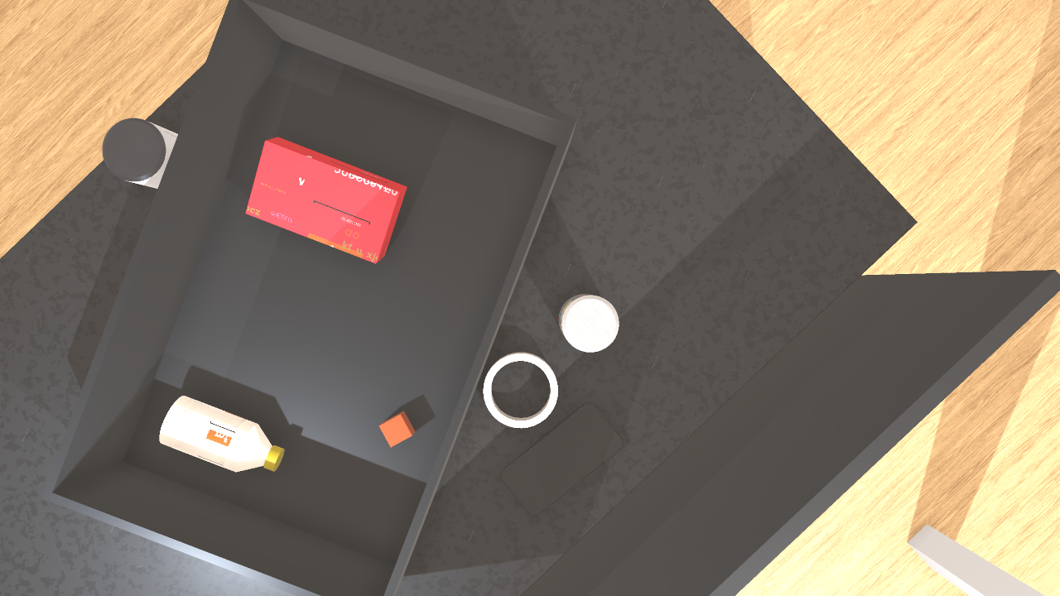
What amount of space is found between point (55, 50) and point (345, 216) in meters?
1.421

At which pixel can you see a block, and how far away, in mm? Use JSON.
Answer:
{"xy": [397, 429], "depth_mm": 1100}

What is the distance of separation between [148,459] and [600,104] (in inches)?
29.12

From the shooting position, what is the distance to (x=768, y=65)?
1.126 m

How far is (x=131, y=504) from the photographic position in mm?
1013

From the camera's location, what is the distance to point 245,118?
1.100 m

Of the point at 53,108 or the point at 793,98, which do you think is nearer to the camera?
the point at 793,98

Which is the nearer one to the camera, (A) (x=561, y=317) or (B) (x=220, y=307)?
(A) (x=561, y=317)

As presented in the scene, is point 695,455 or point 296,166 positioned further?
point 695,455

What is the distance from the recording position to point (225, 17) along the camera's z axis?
0.956 metres

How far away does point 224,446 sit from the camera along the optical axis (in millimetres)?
1067

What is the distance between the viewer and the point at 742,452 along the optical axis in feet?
4.121

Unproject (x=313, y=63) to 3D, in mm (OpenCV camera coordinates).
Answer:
(-277, -300, 1123)

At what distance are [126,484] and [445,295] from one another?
0.449m

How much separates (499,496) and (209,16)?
4.901ft

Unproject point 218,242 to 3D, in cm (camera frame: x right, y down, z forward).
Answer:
(-40.0, -7.2, 112.7)

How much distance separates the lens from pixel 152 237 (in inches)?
38.18

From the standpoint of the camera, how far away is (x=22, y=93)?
207.2 cm
